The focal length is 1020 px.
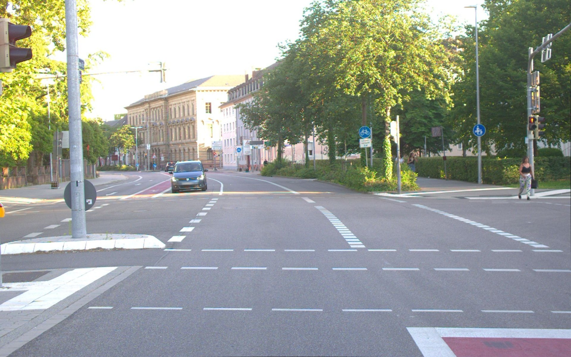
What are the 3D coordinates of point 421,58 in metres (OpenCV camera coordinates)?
(5.86, -4.93, 43.38)

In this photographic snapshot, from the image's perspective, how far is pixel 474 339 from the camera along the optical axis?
8.75 meters

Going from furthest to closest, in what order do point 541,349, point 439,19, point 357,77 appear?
point 439,19 → point 357,77 → point 541,349

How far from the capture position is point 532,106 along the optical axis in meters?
47.0

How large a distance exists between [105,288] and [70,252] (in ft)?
18.6

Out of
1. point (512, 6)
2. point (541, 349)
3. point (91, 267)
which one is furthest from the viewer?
point (512, 6)

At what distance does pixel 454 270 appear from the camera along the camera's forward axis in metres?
14.2

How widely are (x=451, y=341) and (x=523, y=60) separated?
135 ft

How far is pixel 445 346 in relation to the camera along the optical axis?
842 cm

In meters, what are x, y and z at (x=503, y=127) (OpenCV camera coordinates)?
(12.59, -2.69, 58.19)

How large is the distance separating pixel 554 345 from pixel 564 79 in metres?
39.0

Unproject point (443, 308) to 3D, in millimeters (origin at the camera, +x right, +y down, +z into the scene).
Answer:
(1661, 1374, 10560)

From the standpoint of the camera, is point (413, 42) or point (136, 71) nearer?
point (136, 71)

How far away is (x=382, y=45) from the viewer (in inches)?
1702

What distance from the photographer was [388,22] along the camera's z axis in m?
43.0

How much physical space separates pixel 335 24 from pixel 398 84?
7843 mm

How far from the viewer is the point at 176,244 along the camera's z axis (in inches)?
730

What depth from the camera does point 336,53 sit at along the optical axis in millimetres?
47451

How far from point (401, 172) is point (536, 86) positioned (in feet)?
24.1

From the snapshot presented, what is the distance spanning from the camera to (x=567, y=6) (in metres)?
48.0

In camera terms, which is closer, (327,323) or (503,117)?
(327,323)

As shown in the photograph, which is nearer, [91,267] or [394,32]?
[91,267]

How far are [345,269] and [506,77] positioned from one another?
35.6 metres
